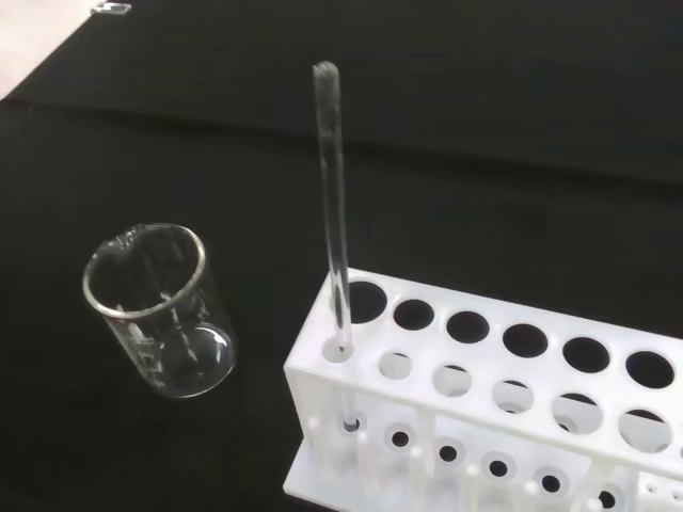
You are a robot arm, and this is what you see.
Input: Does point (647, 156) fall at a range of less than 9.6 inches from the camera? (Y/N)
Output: N
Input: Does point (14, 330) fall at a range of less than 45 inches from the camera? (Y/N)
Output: Y
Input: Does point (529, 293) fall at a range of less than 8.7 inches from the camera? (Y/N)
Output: N
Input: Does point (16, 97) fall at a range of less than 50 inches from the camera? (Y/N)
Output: Y
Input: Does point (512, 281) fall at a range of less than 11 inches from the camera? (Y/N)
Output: N
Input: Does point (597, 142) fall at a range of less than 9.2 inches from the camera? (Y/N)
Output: N
